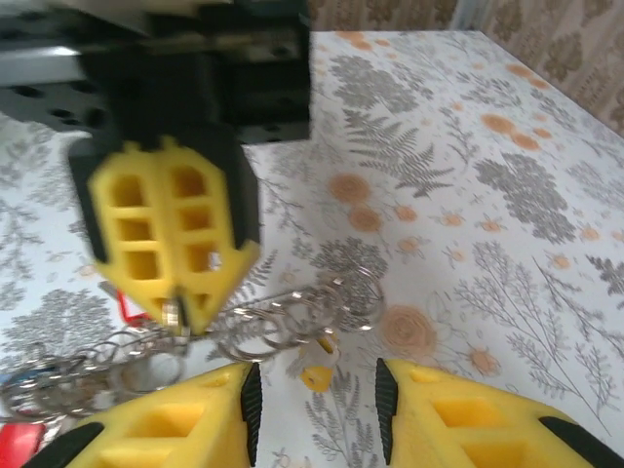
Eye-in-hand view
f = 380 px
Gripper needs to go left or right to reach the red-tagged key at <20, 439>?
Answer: left
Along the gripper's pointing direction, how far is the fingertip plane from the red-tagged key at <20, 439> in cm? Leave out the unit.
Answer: 6.5
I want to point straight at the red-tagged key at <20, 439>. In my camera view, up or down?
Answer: down
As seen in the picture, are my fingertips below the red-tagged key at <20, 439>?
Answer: no
